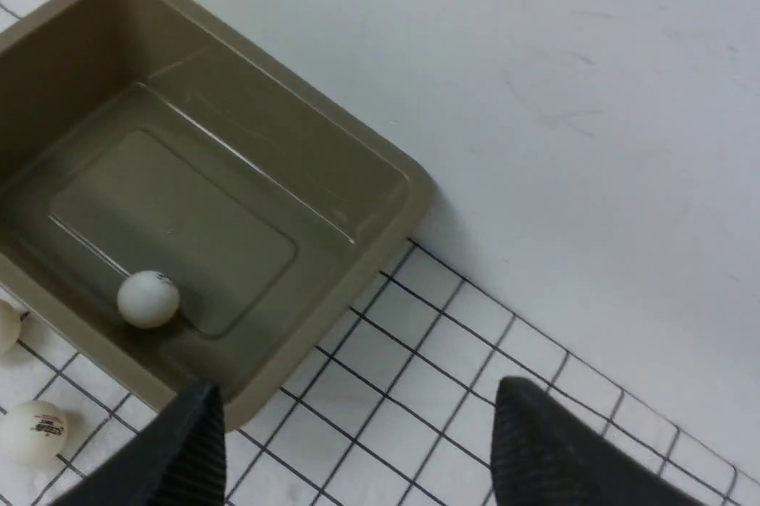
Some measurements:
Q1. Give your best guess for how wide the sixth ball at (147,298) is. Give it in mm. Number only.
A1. 41

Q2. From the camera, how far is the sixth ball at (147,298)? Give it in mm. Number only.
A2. 442

